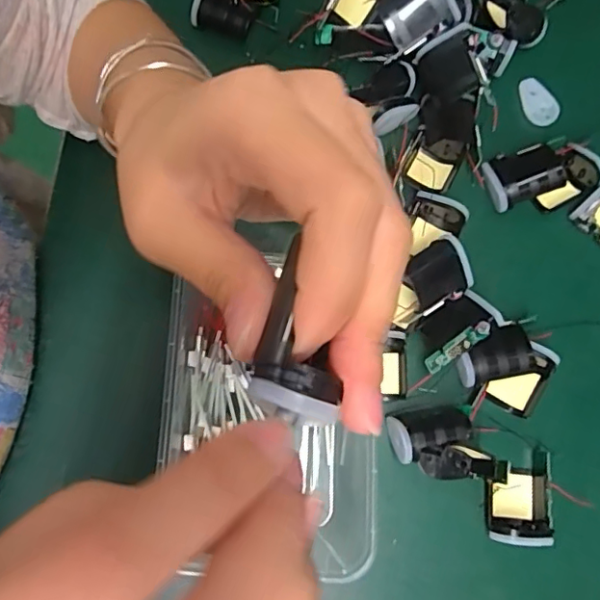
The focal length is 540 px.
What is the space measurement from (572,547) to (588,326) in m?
0.134

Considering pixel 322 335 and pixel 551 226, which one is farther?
pixel 551 226

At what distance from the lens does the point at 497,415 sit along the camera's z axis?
1.105ft

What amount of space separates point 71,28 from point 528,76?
297mm

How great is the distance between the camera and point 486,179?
0.360 metres

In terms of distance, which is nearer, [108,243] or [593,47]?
[108,243]

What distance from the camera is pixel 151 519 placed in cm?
8.9

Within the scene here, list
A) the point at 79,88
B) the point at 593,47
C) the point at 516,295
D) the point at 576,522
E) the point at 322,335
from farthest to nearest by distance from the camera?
the point at 593,47, the point at 516,295, the point at 576,522, the point at 79,88, the point at 322,335

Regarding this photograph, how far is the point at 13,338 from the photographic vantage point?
29.2 centimetres

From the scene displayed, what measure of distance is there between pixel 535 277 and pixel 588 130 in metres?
0.107

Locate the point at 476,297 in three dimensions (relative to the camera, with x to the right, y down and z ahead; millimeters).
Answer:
(106, -1, 333)

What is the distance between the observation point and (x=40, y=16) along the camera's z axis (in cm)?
25.9

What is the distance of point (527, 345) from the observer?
33.1 centimetres

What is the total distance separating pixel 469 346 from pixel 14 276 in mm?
265

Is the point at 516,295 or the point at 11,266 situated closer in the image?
the point at 11,266

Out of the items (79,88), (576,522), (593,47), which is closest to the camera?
(79,88)

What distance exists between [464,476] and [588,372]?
104 mm

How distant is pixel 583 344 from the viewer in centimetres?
34.8

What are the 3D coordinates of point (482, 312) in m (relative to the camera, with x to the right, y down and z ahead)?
(0.107, 0.008, 0.324)

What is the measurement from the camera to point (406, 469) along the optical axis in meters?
0.324

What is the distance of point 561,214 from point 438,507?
0.206 meters

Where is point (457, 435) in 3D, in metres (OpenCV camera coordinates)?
(0.088, 0.076, 0.305)

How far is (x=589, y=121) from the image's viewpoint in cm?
37.6
